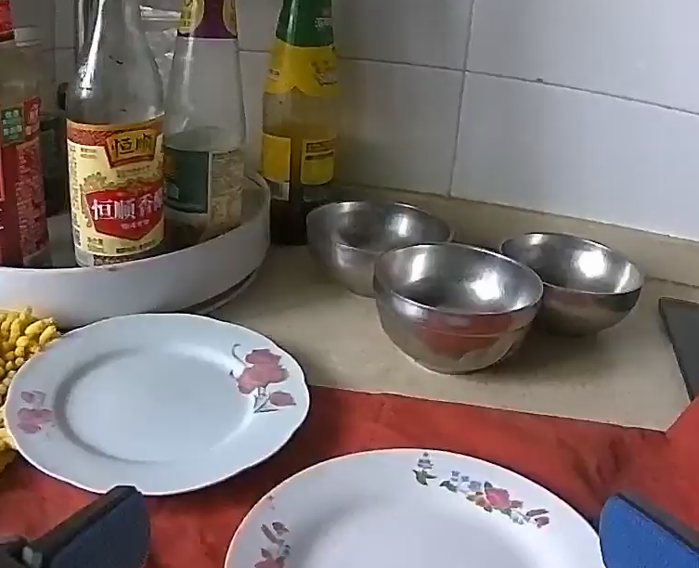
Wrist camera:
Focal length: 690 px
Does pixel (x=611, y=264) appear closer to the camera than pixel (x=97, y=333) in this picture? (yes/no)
no
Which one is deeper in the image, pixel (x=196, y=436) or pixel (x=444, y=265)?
pixel (x=444, y=265)
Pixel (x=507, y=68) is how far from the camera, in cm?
58.7
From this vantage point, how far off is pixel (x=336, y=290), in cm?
54.3
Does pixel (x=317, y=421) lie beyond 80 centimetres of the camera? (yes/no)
no
